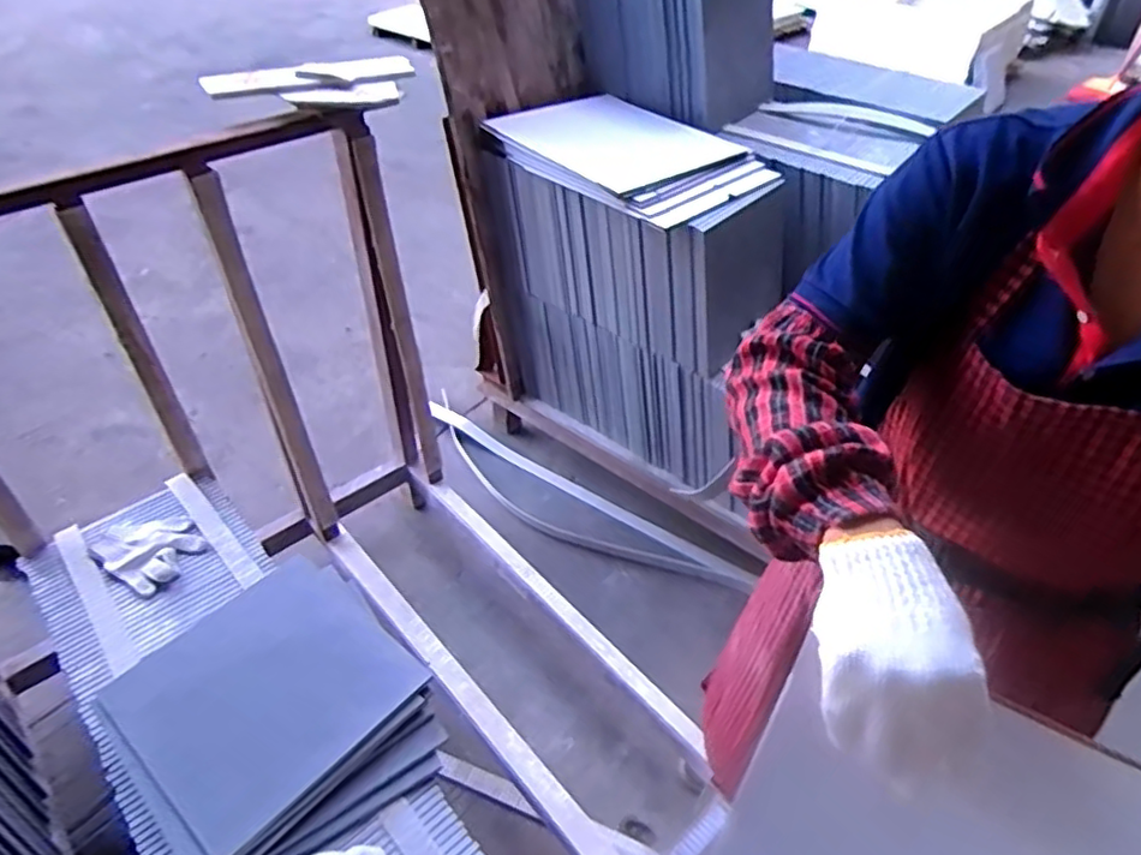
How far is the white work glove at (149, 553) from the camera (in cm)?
117.4
